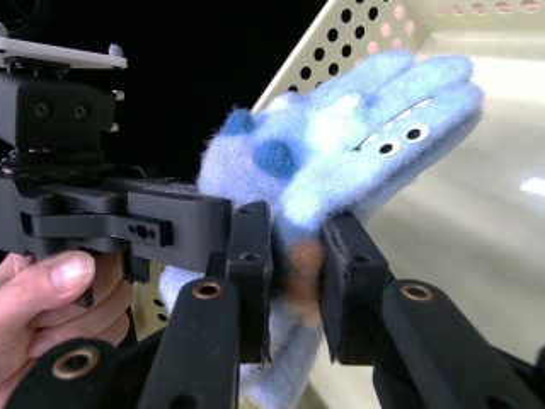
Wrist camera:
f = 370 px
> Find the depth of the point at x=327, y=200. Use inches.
About 3.7 inches from the camera.
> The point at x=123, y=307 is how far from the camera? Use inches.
Looks like 7.9 inches.
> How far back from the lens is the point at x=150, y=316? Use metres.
Close to 0.237 metres.
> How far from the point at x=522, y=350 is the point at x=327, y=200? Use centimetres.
I'd say 12.9 centimetres.
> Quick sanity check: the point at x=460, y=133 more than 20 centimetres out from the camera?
No
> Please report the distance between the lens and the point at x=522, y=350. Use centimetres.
Close to 16.1 centimetres.
